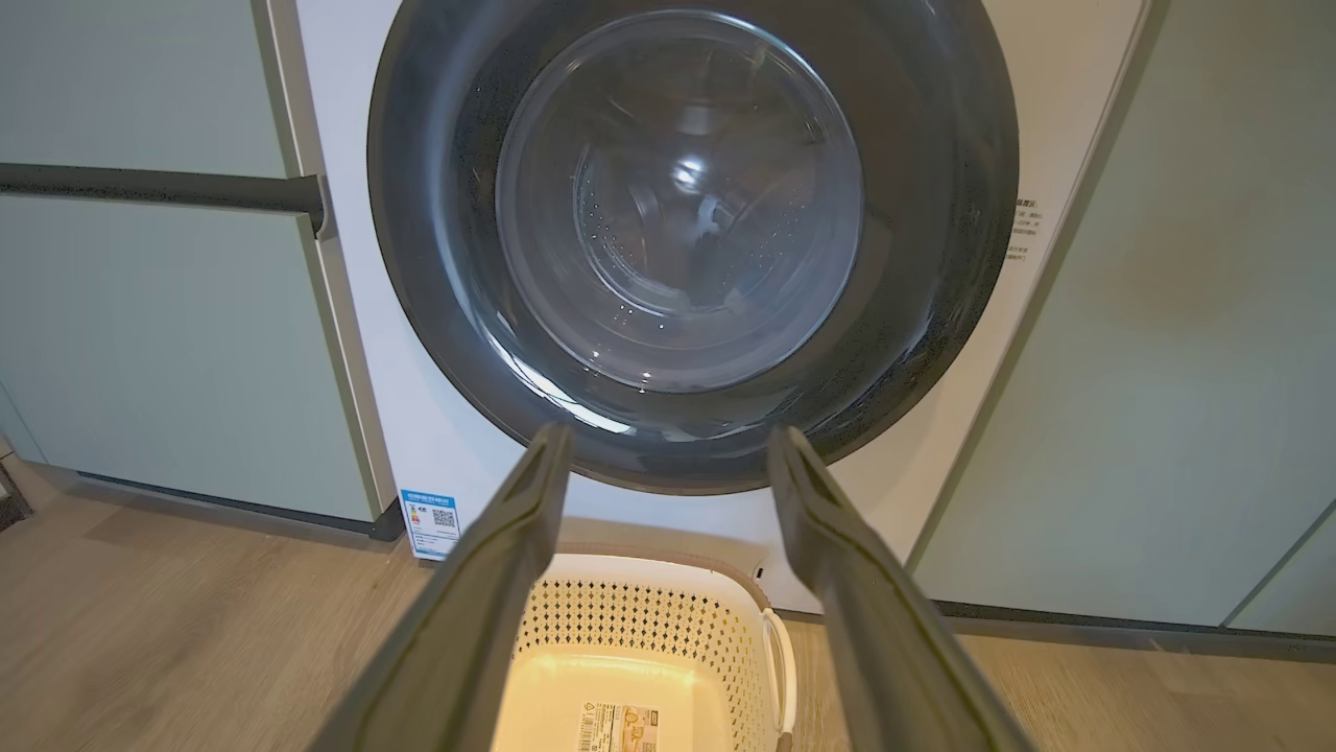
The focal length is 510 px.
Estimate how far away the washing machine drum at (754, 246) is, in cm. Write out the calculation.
Physical size ≈ 47.5 cm
Endpoints: (381, 246), (1005, 246)
Size in the image = 1005 − 381 = 624 px
Depth = focal length × physical size ÷ size in the image = 510 × 47.5 ÷ 624 = 38.8 cm
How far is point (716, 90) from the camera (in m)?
0.375
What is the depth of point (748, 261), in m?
0.436
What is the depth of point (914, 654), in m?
0.058
